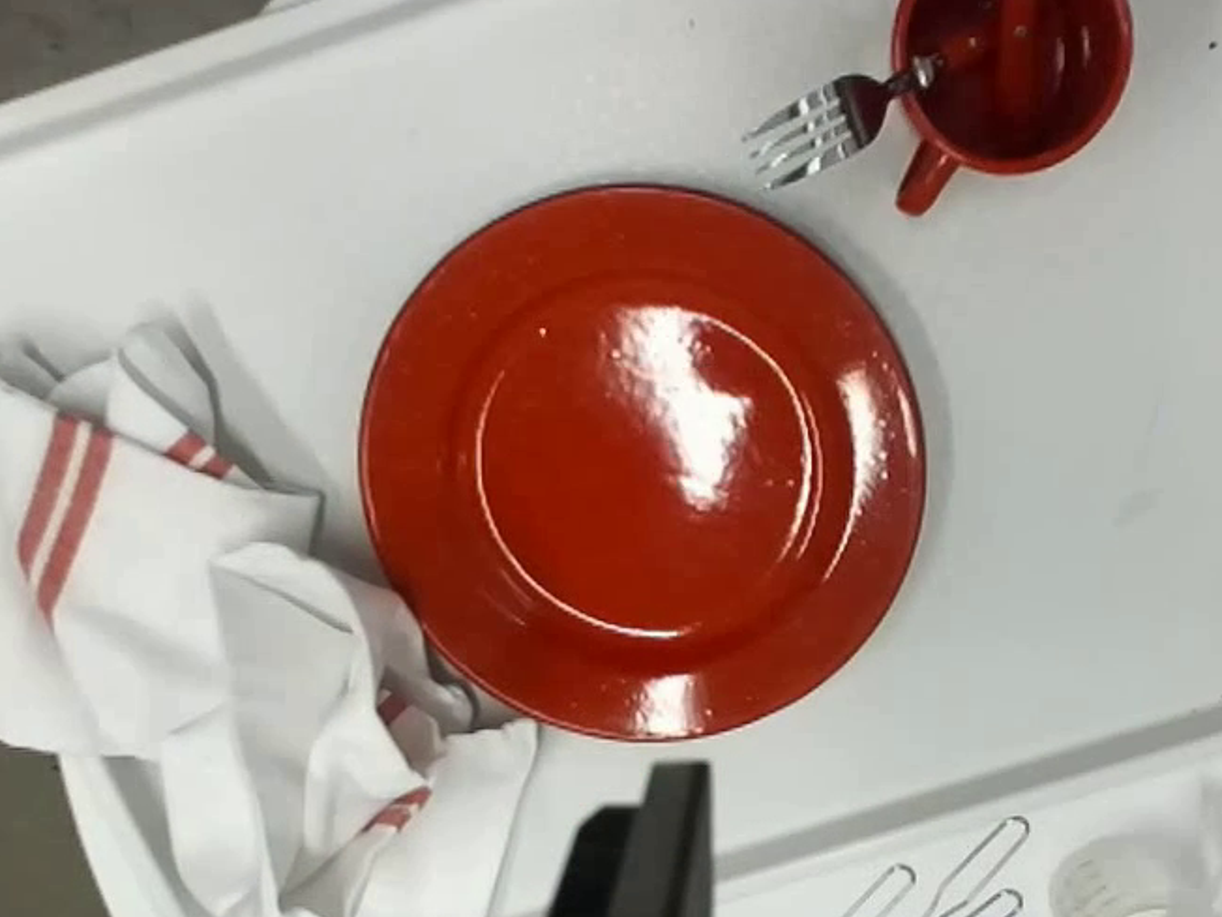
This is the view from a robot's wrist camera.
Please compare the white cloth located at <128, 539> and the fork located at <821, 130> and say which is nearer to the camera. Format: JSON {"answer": "fork"}
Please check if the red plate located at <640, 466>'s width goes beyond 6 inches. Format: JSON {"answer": true}
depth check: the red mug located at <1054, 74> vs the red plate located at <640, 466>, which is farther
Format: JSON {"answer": "red plate"}
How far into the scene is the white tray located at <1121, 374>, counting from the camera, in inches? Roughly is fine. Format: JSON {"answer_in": 25}
